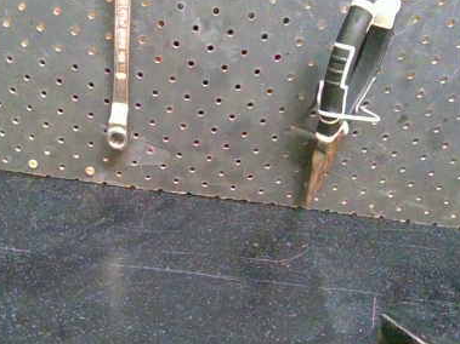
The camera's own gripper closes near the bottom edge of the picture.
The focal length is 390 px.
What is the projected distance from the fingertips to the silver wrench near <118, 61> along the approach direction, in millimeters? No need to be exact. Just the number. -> 235
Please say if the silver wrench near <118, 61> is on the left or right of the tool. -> left
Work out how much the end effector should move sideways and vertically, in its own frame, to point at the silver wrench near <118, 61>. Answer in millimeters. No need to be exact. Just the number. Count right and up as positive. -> [-57, 33]
